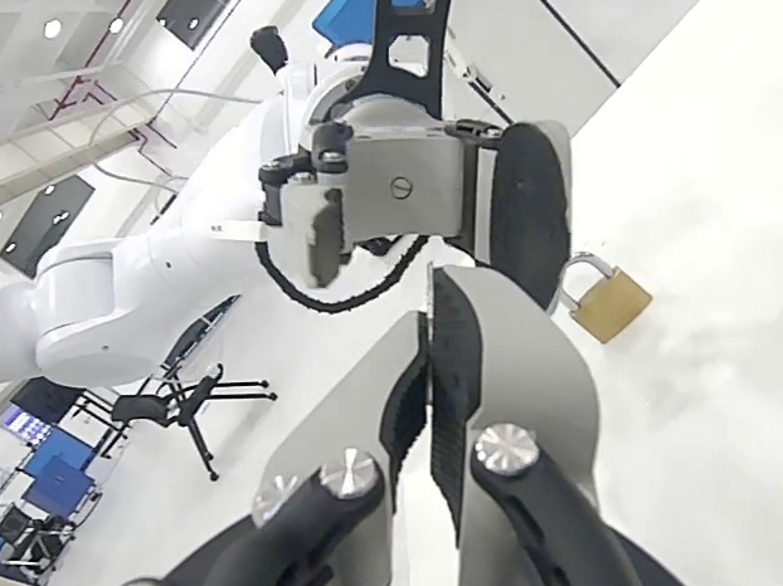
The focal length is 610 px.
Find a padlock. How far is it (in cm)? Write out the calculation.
Position in the image: (609, 303)
Opposite edges: (575, 319), (619, 269)
Apparent size = √((619 - 575)² + (319 - 269)²) = 67 px
Real size ≈ 4.2 cm
Depth = focal length × real size / apparent size = 610 × 4.2 / 67 = 38.2 cm
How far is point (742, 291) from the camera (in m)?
0.326
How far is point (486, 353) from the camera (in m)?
0.096
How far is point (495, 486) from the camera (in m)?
0.081
